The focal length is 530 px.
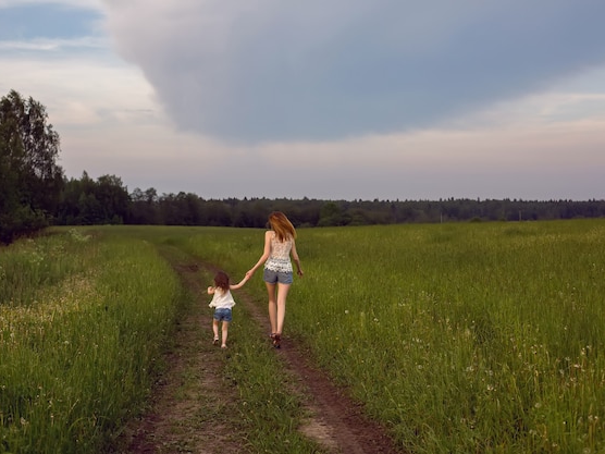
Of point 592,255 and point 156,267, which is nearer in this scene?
point 592,255

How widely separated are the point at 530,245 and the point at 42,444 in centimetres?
1871

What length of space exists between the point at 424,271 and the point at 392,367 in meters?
6.82

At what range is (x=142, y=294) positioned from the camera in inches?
521

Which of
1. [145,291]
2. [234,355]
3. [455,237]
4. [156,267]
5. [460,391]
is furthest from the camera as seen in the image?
[455,237]

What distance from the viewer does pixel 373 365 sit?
7.76 m

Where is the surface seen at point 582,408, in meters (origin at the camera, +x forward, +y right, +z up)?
(4.87, 2.58, -1.68)

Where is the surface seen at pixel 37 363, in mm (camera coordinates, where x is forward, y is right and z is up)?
(6680, -3351, -1721)

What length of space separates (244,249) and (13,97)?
4019 cm

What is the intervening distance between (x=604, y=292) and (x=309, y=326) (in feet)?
18.0

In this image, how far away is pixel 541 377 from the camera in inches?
232

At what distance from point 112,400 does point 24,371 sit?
1094 millimetres

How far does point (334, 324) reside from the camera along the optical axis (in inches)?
407

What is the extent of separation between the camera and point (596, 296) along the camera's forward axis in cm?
860

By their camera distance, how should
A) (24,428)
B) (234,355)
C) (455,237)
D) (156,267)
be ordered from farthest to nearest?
1. (455,237)
2. (156,267)
3. (234,355)
4. (24,428)

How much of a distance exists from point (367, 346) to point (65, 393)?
4662 mm

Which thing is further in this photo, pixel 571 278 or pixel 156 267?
pixel 156 267

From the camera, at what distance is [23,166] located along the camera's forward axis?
52.8 m

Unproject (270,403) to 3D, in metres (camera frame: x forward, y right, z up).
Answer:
(6.89, -0.42, -2.30)

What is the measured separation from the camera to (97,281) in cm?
1510

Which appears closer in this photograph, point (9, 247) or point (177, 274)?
point (177, 274)

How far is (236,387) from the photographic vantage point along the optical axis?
305 inches

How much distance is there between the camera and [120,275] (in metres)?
16.4
